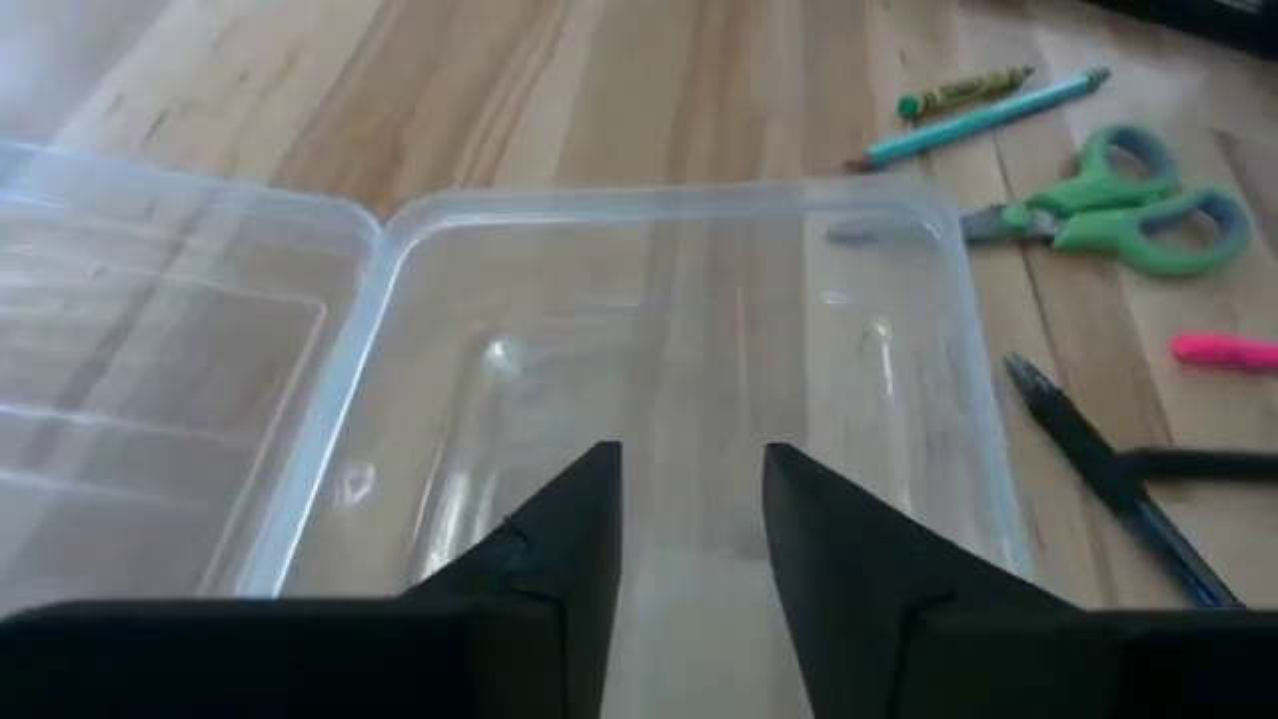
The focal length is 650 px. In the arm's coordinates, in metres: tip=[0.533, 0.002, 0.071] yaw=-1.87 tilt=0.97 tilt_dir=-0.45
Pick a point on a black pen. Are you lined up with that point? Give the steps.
Black pen: at (1109, 480)
Going straight down, the gripper lands at: (637, 574)
Error right in the picture ≈ 0.143 m
Error up in the picture ≈ 0.036 m
Picture right, in the arm's axes = (cos(yaw), sin(yaw)) = (cos(-1.87), sin(-1.87)) = (-0.295, -0.956)
Picture up, in the arm's axes = (-sin(yaw), cos(yaw)) = (0.956, -0.295)
Move = error right × picture right + error up × picture up = 0.143 × (-0.295, -0.956) + 0.036 × (0.956, -0.295) = (-0.008, -0.147) m
New position = tip + move = (0.533, 0.002) + (-0.008, -0.147) = (0.525, -0.145) m
Distance to move = √((-0.008)² + (-0.147)²) = 0.147 m
Lined up (within 0.02 m)? 0.147 ≥ 0.02, so no
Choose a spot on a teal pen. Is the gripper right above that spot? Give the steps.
Teal pen: at (979, 114)
Going straight down, the gripper lands at: (637, 574)
Error right in the picture ≈ 0.146 m
Error up in the picture ≈ 0.202 m
Picture right, in the arm's axes = (cos(yaw), sin(yaw)) = (cos(-1.87), sin(-1.87)) = (-0.295, -0.956)
Picture up, in the arm's axes = (-sin(yaw), cos(yaw)) = (0.956, -0.295)
Move = error right × picture right + error up × picture up = 0.146 × (-0.295, -0.956) + 0.202 × (0.956, -0.295) = (0.150, -0.199) m
New position = tip + move = (0.533, 0.002) + (0.150, -0.199) = (0.683, -0.197) m
Distance to move = √(0.150² + (-0.199)²) = 0.249 m
Lined up (within 0.02 m)? 0.249 ≥ 0.02, so no
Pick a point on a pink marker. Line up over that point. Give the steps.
Pink marker: at (1223, 352)
Going straight down, the gripper lands at: (637, 574)
Error right in the picture ≈ 0.217 m
Error up in the picture ≈ 0.092 m
Picture right, in the arm's axes = (cos(yaw), sin(yaw)) = (cos(-1.87), sin(-1.87)) = (-0.295, -0.956)
Picture up, in the arm's axes = (-sin(yaw), cos(yaw)) = (0.956, -0.295)
Move = error right × picture right + error up × picture up = 0.217 × (-0.295, -0.956) + 0.092 × (0.956, -0.295) = (0.024, -0.235) m
New position = tip + move = (0.533, 0.002) + (0.024, -0.235) = (0.557, -0.233) m
Distance to move = √(0.024² + (-0.235)²) = 0.236 m
Lined up already (within 0.02 m)? 0.236 ≥ 0.02, so no
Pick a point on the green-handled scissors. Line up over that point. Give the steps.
Green-handled scissors: at (1119, 202)
Going straight down, the gripper lands at: (637, 574)
Error right in the picture ≈ 0.196 m
Error up in the picture ≈ 0.159 m
Picture right, in the arm's axes = (cos(yaw), sin(yaw)) = (cos(-1.87), sin(-1.87)) = (-0.295, -0.956)
Picture up, in the arm's axes = (-sin(yaw), cos(yaw)) = (0.956, -0.295)
Move = error right × picture right + error up × picture up = 0.196 × (-0.295, -0.956) + 0.159 × (0.956, -0.295) = (0.094, -0.234) m
New position = tip + move = (0.533, 0.002) + (0.094, -0.234) = (0.627, -0.232) m
Distance to move = √(0.094² + (-0.234)²) = 0.252 m
Lined up already (within 0.02 m)? 0.252 ≥ 0.02, so no
